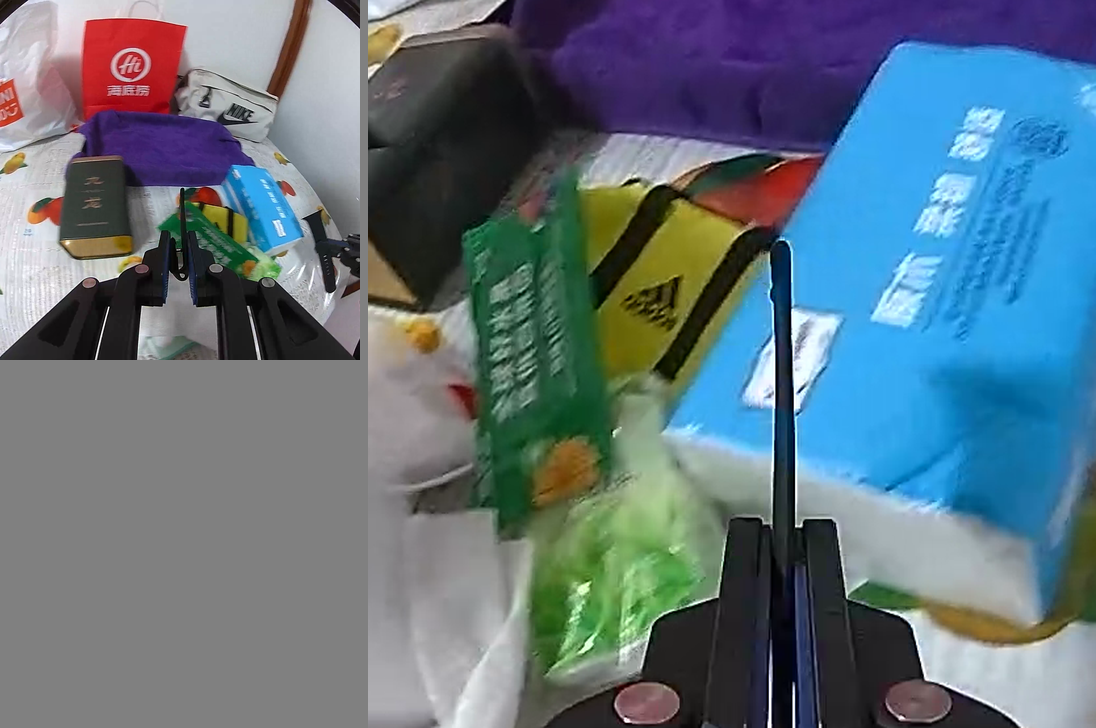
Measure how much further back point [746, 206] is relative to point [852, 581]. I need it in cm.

9.7

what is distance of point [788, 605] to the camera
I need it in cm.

10.7

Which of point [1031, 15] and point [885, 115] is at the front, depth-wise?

point [885, 115]

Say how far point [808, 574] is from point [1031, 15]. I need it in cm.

31.6

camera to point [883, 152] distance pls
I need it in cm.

21.5

